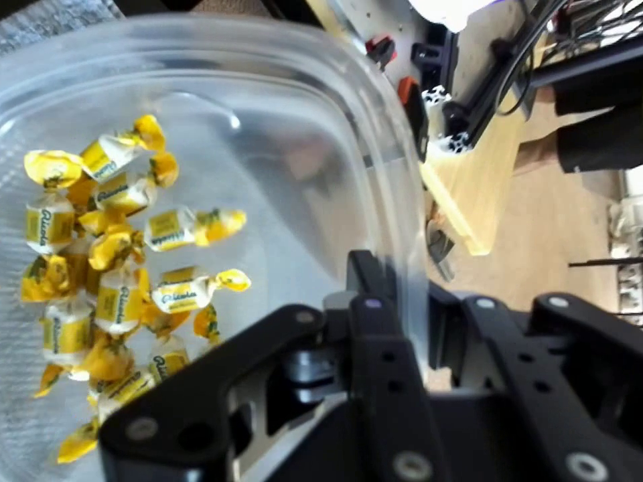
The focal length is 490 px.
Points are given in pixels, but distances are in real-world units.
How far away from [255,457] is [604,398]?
0.07 m

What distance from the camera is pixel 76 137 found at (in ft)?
0.69

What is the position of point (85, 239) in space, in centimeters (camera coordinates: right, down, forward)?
(-9.4, 0.0, 19.1)

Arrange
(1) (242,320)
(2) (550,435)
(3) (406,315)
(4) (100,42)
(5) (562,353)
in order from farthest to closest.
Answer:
1. (1) (242,320)
2. (4) (100,42)
3. (3) (406,315)
4. (5) (562,353)
5. (2) (550,435)

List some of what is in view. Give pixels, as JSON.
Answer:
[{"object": "bowl", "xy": [278, 173]}]

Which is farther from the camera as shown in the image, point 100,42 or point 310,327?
point 100,42

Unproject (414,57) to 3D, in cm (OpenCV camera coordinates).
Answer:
(9.9, -19.6, 53.3)

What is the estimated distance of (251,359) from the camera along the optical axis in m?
0.10

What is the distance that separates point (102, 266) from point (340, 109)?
110 millimetres

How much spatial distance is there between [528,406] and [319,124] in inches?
5.54

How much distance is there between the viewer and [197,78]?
0.20m

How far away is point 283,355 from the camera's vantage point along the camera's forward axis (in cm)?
11.0

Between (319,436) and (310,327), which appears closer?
(319,436)

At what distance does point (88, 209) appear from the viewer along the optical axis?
193 millimetres

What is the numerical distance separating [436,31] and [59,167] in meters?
0.49

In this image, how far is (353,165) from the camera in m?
0.19

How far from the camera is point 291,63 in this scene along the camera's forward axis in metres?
0.19

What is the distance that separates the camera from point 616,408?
0.350 feet
